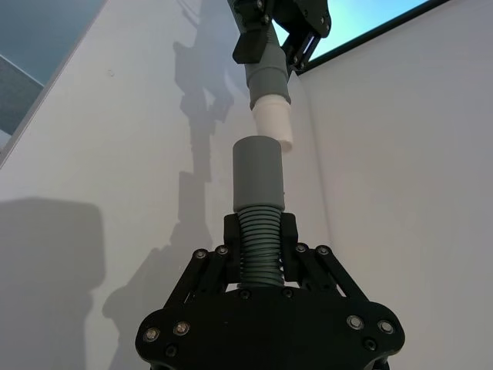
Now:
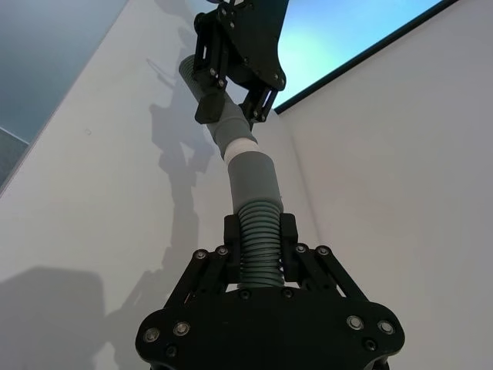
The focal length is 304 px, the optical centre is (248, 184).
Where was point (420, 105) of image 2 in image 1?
[453, 81]
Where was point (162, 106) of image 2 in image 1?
[186, 46]
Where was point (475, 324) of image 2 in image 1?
[471, 305]
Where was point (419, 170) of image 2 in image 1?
[439, 150]
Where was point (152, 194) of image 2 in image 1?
[172, 138]
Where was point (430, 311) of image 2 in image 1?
[428, 288]
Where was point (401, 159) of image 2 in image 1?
[422, 136]
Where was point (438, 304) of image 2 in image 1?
[437, 283]
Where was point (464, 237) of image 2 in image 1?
[475, 222]
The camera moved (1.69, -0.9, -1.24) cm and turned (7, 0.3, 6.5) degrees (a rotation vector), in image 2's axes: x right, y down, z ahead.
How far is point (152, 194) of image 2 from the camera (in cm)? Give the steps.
In image 1: (172, 138)
Lens distortion: small
Without the rotation = (172, 138) rotated by (-7, -0.3, -6.5) degrees = (168, 184)
Parallax in x = 168 − 152 = 16 px
Pixels from centre = 168 − 248 = -80 px
Depth = (focal length × move right − pixels from centre × move ahead) / parallax = (304 × 1.69 − (-80) × (-1.24)) / 16 = (513.76 − 99.2) / 16 = 414.56 / 16 = 25.9 cm
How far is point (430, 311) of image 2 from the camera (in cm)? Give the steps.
In image 1: (428, 288)
Lens distortion: small
Without the rotation = (428, 288) rotated by (-7, -0.3, -6.5) degrees = (447, 309)
Parallax in x = 447 − 430 = 17 px
Pixels from centre = 447 − 248 = 199 px
Depth = (focal length × move right − pixels from centre × move ahead) / parallax = (304 × 1.69 − 199 × (-1.24)) / 17 = (513.76 − (-246.76)) / 17 = 760.52 / 17 = 44.7 cm
